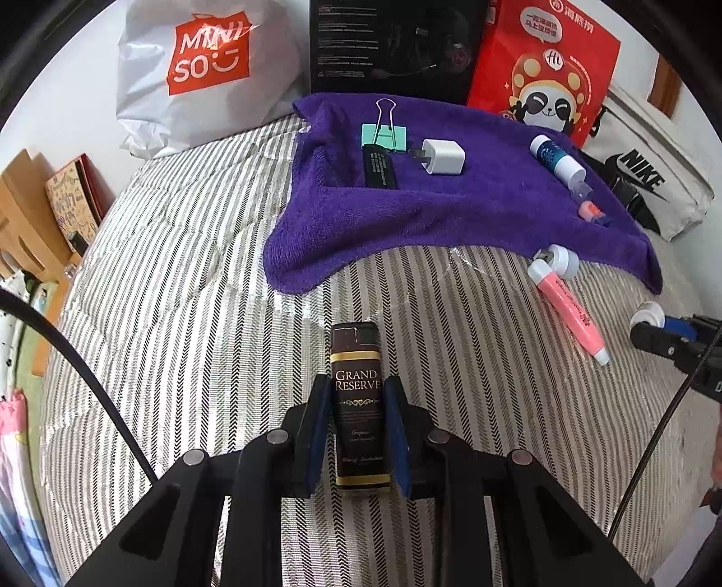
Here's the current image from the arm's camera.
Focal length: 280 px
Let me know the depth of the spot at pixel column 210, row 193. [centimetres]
19.6
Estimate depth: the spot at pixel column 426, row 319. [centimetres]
14.6
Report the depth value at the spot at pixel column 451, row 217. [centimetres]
14.8
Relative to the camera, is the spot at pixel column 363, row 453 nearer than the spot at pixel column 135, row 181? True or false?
true
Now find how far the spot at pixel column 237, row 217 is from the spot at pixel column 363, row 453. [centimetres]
17.4
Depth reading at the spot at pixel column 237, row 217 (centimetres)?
18.1
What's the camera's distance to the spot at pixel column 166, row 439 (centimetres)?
10.5
